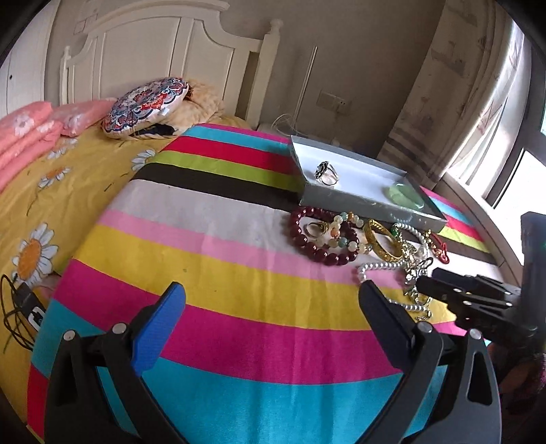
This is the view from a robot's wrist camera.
Say the depth of the spot at (373, 154). A rough figure will do.

1088 millimetres

Say the depth of the spot at (342, 137). A rough figure will do.

1048 millimetres

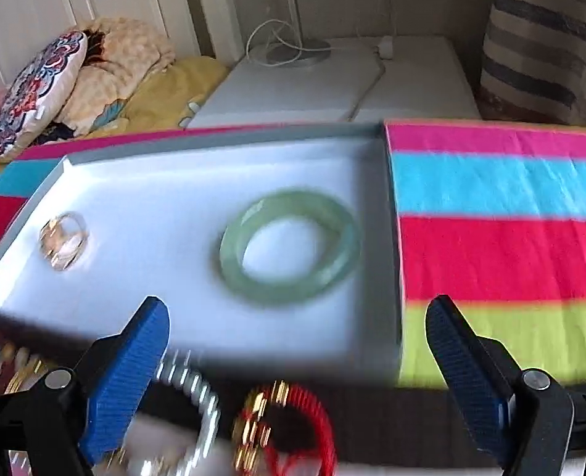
Say the depth of the spot at (234, 284). A rough figure will do.

207 millimetres

Say the depth of the spot at (26, 70). A rough figure will do.

774 millimetres

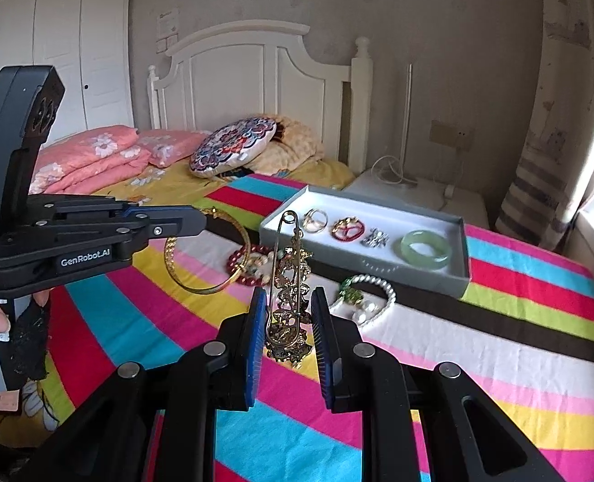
Say the depth of the spot at (219, 377). A rough figure will do.

72 millimetres

Say the depth of the spot at (448, 86). A rough figure will do.

844 millimetres

